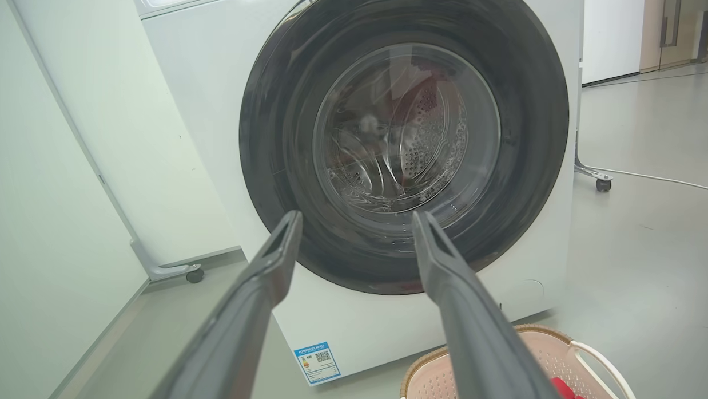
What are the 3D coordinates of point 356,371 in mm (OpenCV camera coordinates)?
(6, 379, 594)

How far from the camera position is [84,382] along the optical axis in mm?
685

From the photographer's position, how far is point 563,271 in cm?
58.3

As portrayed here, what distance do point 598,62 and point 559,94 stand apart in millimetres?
3598

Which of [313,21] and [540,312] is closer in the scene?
[313,21]

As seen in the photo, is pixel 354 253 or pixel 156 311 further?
pixel 156 311

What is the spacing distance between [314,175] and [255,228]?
130 millimetres

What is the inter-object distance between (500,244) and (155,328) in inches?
43.17

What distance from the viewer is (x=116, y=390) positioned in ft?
2.280

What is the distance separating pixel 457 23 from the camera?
0.360 metres

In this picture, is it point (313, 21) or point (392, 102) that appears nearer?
point (313, 21)

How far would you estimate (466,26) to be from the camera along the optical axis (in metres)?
0.363

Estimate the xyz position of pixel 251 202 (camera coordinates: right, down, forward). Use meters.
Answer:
(-0.158, 0.006, 0.433)

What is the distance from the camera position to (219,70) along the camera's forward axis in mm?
371

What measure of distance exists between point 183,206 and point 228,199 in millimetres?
798

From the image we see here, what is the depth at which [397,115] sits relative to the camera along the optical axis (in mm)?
446

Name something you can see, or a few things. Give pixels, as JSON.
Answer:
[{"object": "basket", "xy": [537, 344]}]

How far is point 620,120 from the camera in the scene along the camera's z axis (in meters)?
1.830
